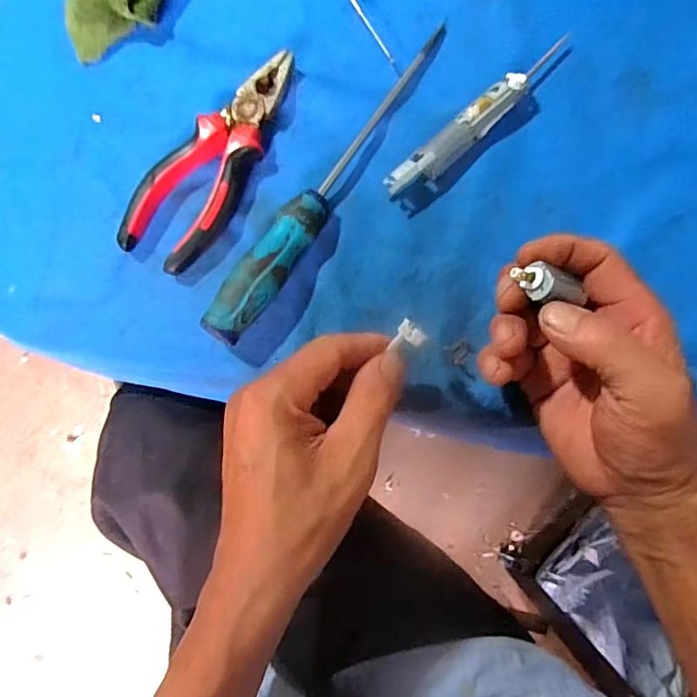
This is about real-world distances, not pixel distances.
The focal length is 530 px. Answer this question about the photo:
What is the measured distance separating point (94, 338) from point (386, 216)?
0.673ft

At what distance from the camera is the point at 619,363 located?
0.232m

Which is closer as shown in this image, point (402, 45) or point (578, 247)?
point (578, 247)

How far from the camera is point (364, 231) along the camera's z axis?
1.103ft

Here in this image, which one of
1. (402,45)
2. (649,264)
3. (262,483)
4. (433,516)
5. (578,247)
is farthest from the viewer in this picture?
(433,516)

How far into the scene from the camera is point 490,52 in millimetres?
353

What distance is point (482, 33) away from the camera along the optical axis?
1.161 ft

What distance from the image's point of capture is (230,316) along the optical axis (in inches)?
12.08

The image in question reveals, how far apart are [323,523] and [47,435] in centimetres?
95.3

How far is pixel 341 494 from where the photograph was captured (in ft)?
0.777

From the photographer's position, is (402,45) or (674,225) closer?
(674,225)

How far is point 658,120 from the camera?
33.1 cm

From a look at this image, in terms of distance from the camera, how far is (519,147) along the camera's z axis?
33.5cm

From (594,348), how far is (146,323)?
26.4 centimetres

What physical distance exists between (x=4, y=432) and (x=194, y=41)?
36.77 inches

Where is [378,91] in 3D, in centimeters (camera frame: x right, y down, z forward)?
(2.0, -17.0, 34.8)

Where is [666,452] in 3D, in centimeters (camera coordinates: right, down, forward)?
(14.2, 4.7, 23.6)

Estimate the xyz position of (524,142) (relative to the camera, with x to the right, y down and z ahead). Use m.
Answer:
(0.112, -0.131, 0.336)

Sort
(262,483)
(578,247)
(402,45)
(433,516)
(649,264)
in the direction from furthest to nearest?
(433,516)
(402,45)
(649,264)
(578,247)
(262,483)

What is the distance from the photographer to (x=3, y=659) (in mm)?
970

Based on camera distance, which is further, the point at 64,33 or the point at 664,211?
the point at 64,33

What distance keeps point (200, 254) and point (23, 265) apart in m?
0.124

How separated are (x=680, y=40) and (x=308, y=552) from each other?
1.258 ft
